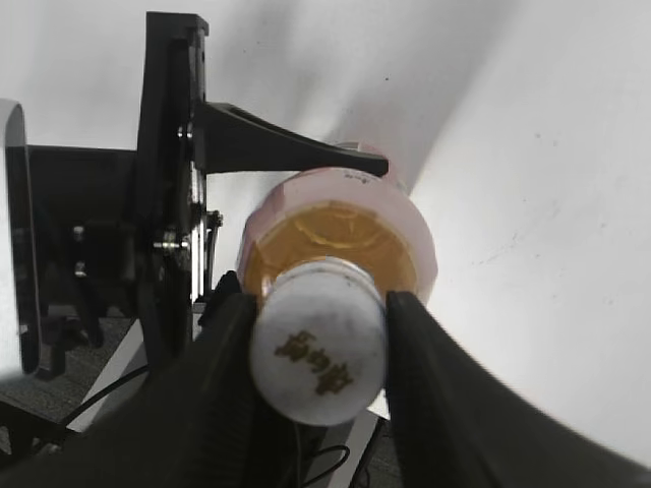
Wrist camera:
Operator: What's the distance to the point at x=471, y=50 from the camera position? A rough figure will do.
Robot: 11 inches, roughly.
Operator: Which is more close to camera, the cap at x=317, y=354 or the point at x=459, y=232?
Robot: Pretty sure it's the cap at x=317, y=354.
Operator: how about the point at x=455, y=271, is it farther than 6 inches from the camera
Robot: Yes
